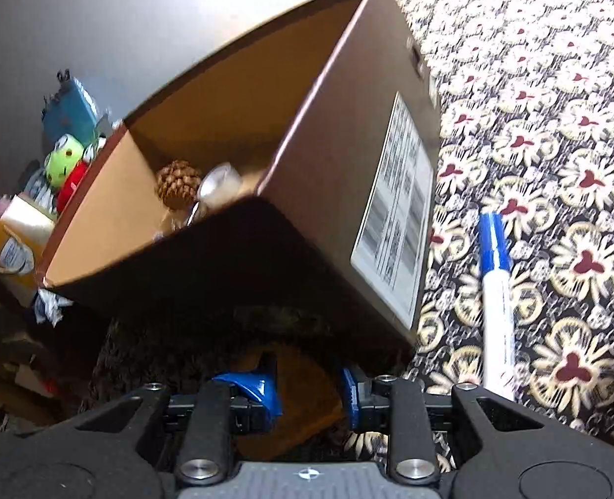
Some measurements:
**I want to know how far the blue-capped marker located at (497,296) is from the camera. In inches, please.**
Looks like 5.4 inches.

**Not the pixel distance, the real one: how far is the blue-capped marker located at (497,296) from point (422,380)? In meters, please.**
Roughly 0.049 meters.

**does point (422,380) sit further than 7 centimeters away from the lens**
Yes.

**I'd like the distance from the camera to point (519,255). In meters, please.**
0.153 meters.

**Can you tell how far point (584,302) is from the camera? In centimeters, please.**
Depth: 12.2 centimeters.

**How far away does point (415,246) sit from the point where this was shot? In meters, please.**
Estimated at 0.163 meters.

